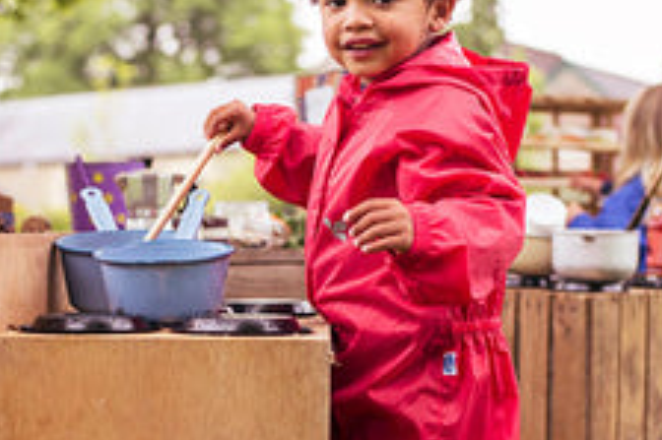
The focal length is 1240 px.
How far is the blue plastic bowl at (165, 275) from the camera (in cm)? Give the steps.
Opposite edges: (95, 253), (234, 252)
True span ≈ 24.5 cm
Span in the image = √((234 − 95)² + (253 − 252)²) = 139 px
Distance = focal length × true span ÷ span in the image = 1240 × 24.5 ÷ 139 = 218.6 cm
